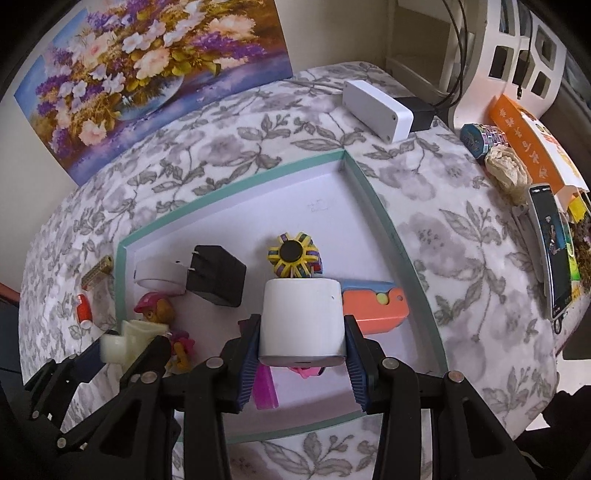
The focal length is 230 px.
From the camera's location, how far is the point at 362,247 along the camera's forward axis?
0.205 meters

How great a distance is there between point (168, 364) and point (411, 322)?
0.218 m

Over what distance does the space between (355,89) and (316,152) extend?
0.116 metres

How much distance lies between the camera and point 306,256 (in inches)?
6.49

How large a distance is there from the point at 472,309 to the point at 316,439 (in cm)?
18.9

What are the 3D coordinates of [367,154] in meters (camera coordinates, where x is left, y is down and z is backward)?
(-0.082, -0.128, -0.247)

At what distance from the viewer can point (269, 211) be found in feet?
0.760

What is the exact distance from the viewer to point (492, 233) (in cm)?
19.2

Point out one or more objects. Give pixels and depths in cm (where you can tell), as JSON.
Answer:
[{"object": "phone", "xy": [554, 251]}, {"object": "orange toy", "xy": [373, 303], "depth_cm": 15.7}, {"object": "white plug adapter", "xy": [301, 314], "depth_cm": 10.3}]

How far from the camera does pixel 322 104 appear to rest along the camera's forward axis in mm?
293

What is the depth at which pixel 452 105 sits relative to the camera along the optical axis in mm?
225

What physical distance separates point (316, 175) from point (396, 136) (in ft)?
0.384

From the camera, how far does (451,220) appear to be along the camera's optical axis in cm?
20.4

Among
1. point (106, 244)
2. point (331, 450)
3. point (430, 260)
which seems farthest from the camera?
point (106, 244)

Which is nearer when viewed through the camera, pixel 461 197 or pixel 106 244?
pixel 461 197

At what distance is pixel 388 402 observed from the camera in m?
0.060

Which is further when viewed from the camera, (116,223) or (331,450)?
(116,223)

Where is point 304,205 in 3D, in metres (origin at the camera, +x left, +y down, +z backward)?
(-0.005, -0.057, -0.229)
